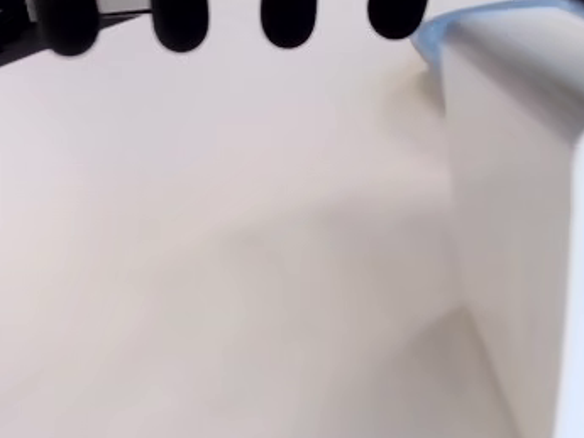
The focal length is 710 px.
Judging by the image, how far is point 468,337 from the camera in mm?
136

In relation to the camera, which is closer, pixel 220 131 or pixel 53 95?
pixel 220 131

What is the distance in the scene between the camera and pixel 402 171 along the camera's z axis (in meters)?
0.21

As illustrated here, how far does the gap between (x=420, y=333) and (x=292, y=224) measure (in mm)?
64

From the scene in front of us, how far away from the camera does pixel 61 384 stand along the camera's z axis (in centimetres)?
14.1

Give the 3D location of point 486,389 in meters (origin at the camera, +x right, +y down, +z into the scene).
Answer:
(0.035, 0.030, 0.120)

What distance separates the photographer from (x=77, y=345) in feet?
0.51

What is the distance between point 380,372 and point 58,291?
9.3 centimetres

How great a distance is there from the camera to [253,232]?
0.19m

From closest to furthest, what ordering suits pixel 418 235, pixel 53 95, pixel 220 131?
1. pixel 418 235
2. pixel 220 131
3. pixel 53 95

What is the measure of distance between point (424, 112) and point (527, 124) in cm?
17.6

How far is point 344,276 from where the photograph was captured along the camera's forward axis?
0.17m

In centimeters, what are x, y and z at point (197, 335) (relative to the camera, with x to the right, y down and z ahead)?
(-2.0, 2.5, 15.1)

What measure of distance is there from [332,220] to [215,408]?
0.08 metres

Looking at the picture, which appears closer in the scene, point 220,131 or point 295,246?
point 295,246

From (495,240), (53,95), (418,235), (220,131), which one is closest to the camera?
(495,240)

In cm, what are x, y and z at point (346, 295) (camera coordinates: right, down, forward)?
(1.2, 1.7, 15.6)

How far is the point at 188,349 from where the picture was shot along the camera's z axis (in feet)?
0.48

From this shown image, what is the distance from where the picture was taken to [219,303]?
162 millimetres

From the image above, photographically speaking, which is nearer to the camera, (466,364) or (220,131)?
(466,364)

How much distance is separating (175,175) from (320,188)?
0.192ft

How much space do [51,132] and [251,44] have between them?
0.15 metres

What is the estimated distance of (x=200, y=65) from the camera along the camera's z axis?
395 mm
